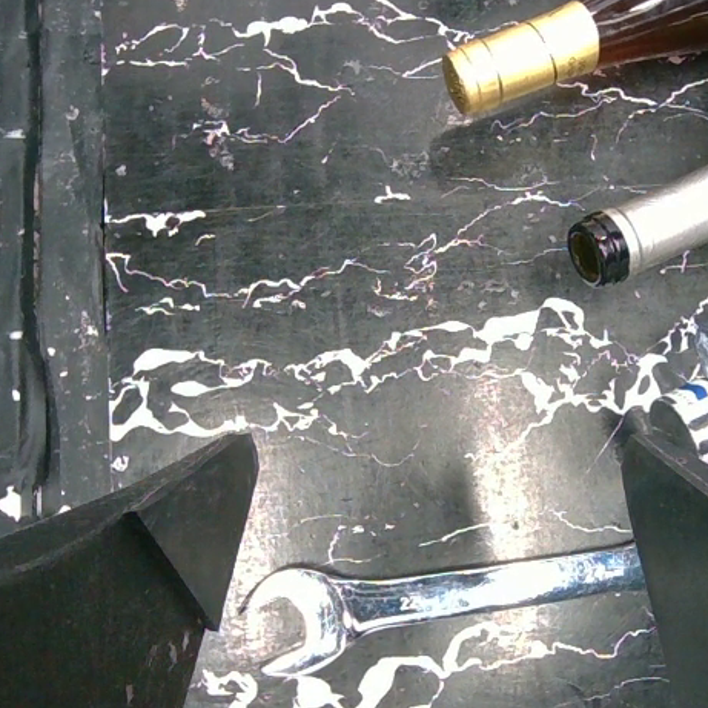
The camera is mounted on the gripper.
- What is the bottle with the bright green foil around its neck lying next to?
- No foil is green; one is gold and another is silver.
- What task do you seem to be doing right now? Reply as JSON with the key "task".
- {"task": "possibly reaching for the open-end wrench between the gripper jaws"}
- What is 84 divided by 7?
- 12
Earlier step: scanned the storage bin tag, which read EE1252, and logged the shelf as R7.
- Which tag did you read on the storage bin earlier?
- EE1252
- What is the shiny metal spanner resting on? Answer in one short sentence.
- It is lying on a dark surface with a white marble-like vein pattern.
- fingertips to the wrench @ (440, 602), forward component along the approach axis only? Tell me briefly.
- About 2.3 cm, forward only.
